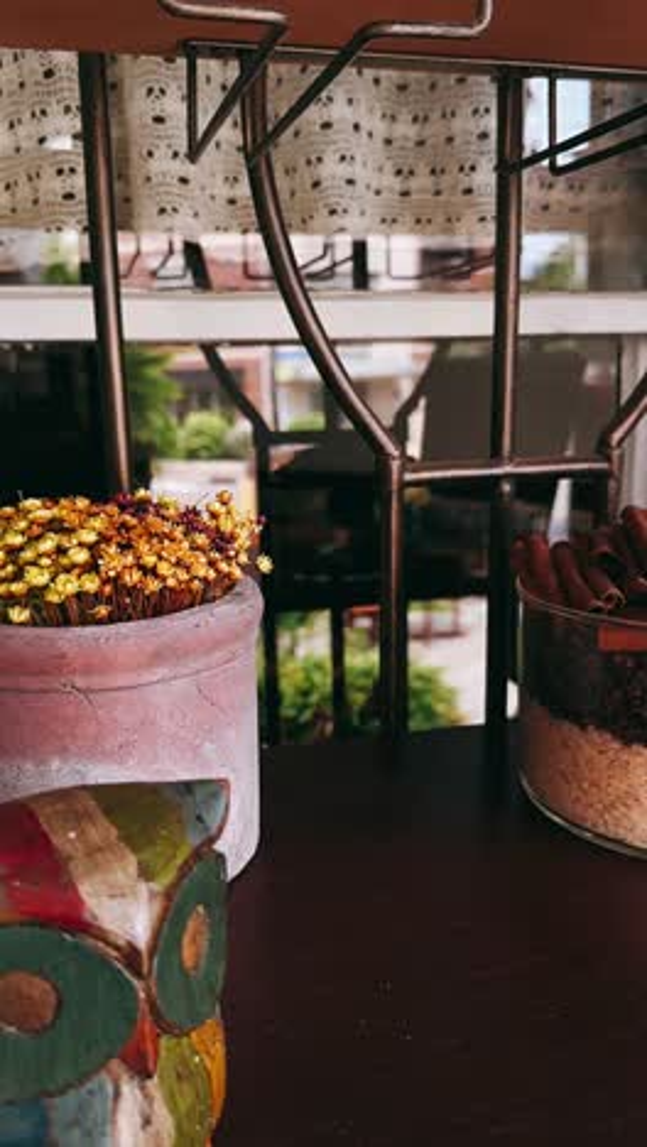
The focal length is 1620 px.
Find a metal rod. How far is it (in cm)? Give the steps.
Pixel: (506, 405)
Endpoints: (496, 758), (510, 72)
Span in pixels = sqrt((510 - 496)**2 + (758 - 72)**2) = 686 px
Real span ~ 33.1 cm
Depth = focal length * real span / span in pixels = 1620 * 33.1 / 686 = 78.2 cm
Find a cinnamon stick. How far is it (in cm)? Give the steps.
Pixel: (574, 579)
Endpoints: (555, 545), (591, 611)
Span in pixels = sqrt((591 - 555)**2 + (611 - 545)**2) = 75 px
Real span ~ 3.1 cm
Depth = focal length * real span / span in pixels = 1620 * 3.1 / 75 = 67.0 cm
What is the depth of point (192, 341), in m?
1.047
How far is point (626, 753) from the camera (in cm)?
64.2
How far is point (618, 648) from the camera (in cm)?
63.8
